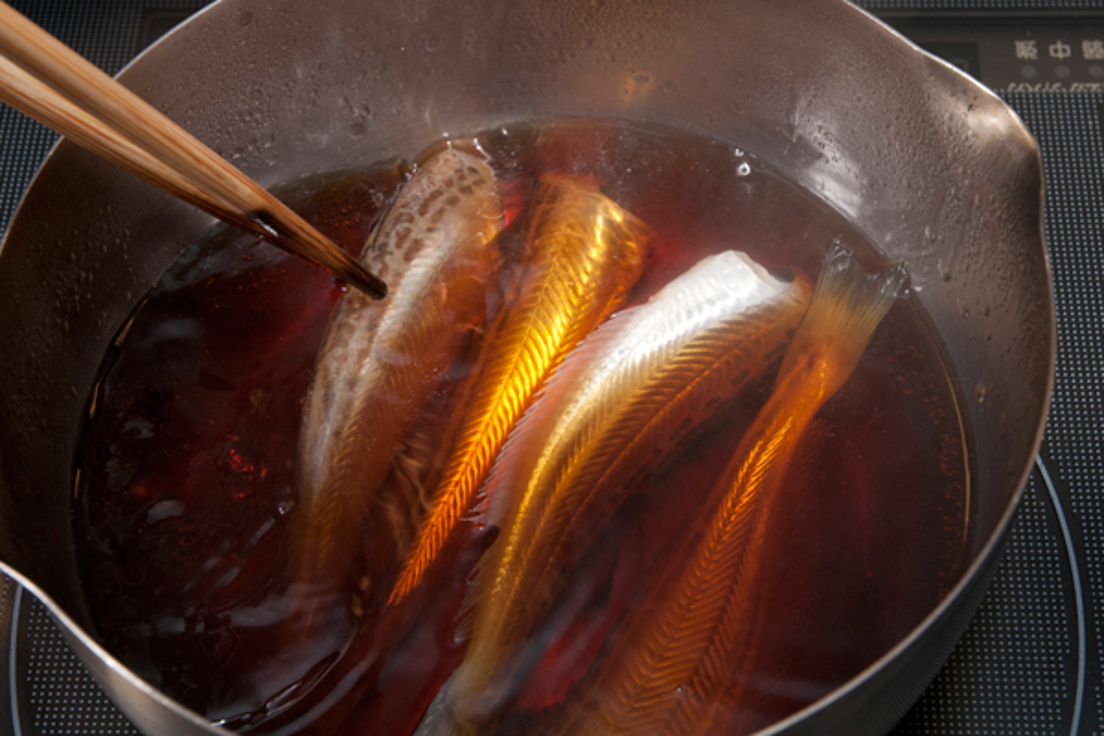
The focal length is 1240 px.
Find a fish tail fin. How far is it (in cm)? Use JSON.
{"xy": [843, 313], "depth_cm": 21.8}
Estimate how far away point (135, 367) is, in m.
0.224
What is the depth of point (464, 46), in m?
0.247
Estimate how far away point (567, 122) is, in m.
0.252
